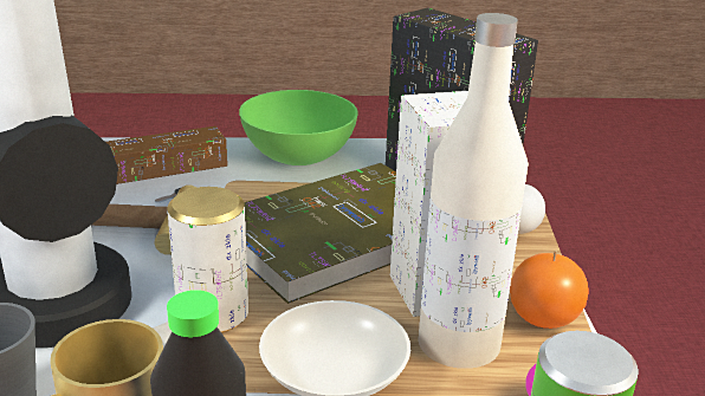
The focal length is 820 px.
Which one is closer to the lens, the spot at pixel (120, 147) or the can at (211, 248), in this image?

The can at (211, 248).

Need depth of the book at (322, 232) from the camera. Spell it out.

Eighty-seven centimetres.

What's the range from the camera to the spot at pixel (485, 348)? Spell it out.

Seventy-one centimetres.

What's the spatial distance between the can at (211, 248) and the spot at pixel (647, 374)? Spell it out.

One hundred seventy-two centimetres.

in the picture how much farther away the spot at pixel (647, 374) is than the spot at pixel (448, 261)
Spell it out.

One hundred forty-four centimetres.

